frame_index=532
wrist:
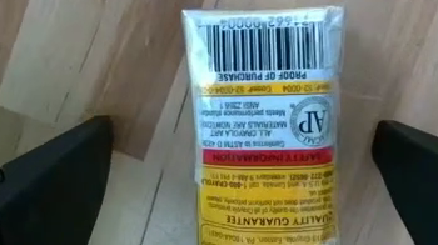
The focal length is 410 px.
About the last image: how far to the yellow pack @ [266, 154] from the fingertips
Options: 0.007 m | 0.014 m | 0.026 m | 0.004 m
0.026 m
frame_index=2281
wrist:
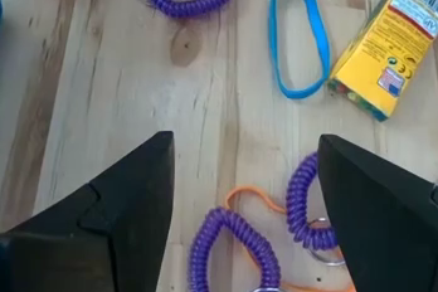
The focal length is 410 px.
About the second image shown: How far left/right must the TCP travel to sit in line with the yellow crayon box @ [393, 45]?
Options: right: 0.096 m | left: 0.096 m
right: 0.096 m
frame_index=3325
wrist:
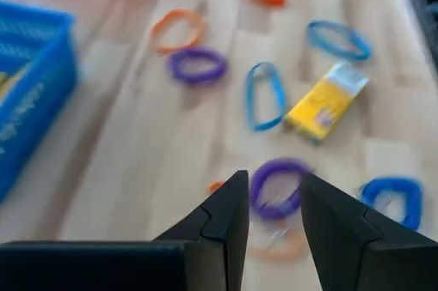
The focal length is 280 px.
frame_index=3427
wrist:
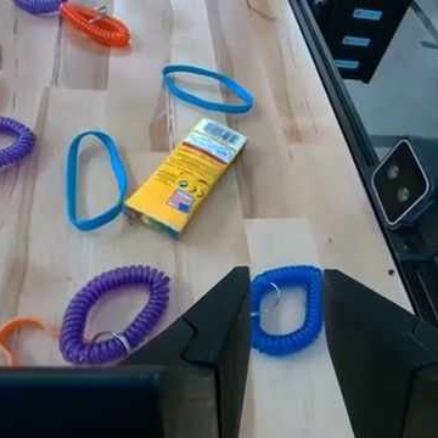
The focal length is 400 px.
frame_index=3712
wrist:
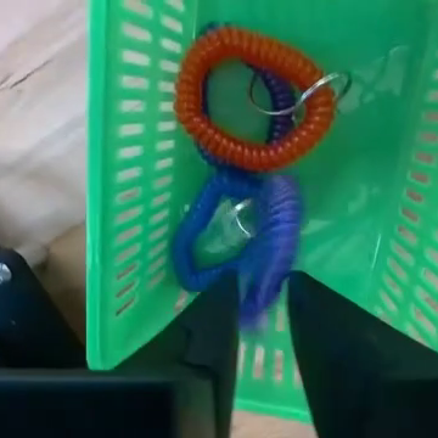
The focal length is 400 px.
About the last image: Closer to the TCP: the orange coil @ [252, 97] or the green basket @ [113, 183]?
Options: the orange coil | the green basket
the green basket
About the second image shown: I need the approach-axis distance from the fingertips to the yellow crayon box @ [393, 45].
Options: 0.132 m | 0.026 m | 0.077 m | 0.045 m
0.132 m
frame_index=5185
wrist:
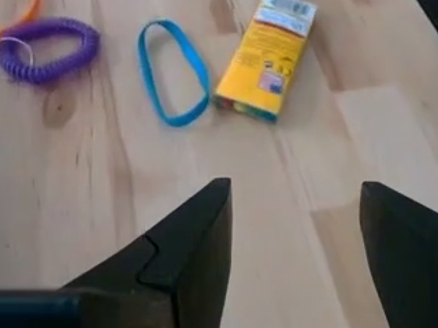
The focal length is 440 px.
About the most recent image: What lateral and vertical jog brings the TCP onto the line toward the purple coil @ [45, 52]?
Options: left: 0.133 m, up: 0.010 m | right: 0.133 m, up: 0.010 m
left: 0.133 m, up: 0.010 m
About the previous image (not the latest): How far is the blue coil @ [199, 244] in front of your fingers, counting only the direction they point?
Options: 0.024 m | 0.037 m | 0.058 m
0.058 m
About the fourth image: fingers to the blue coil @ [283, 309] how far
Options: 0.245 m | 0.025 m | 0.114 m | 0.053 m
0.114 m
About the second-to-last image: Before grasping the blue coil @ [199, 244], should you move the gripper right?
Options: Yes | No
No
